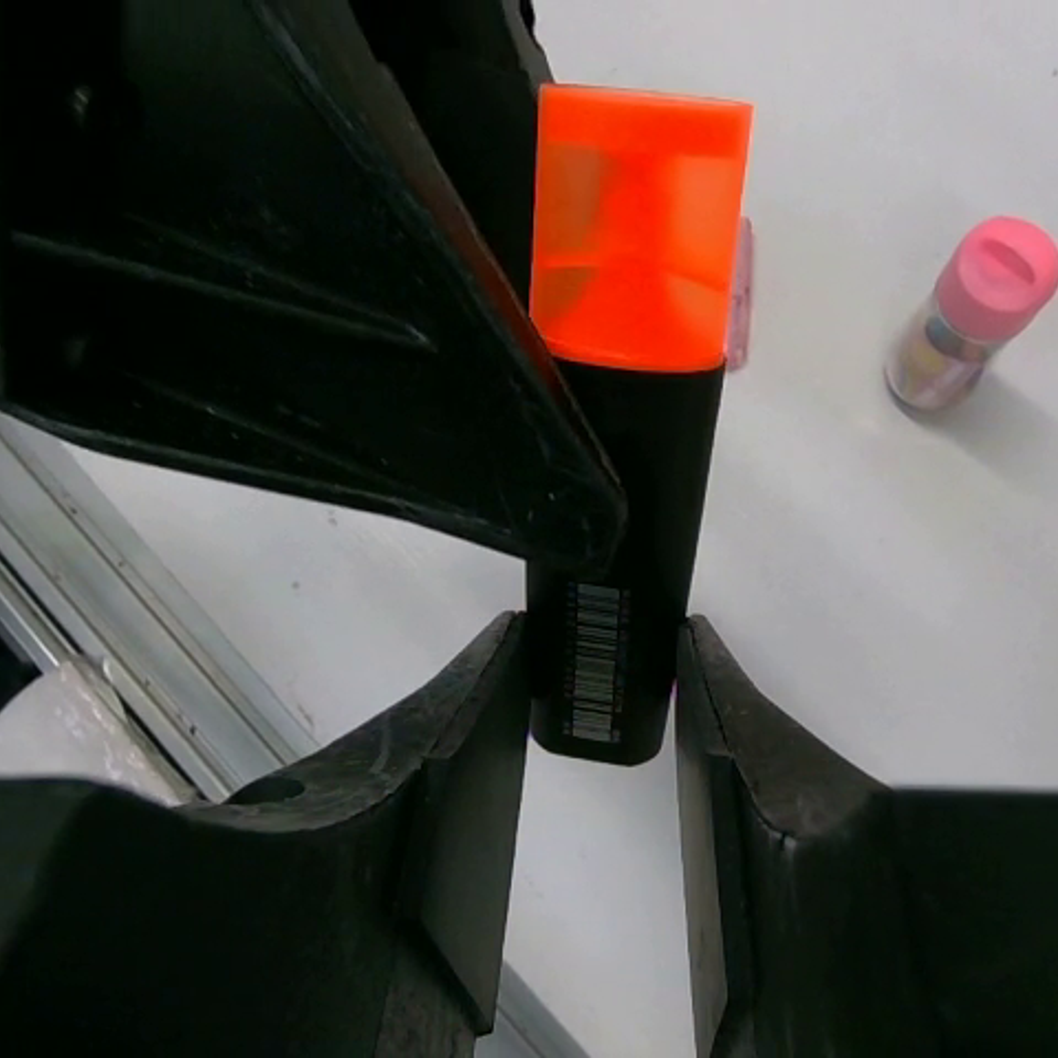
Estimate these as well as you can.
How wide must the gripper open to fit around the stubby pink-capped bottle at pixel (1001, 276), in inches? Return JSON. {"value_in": 1.4}
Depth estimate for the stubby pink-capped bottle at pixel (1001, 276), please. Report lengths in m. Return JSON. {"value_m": 0.338}
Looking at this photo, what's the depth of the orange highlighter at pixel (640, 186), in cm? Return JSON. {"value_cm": 10.2}
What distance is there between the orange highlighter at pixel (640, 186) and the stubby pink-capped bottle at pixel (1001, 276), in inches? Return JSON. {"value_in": 11.1}
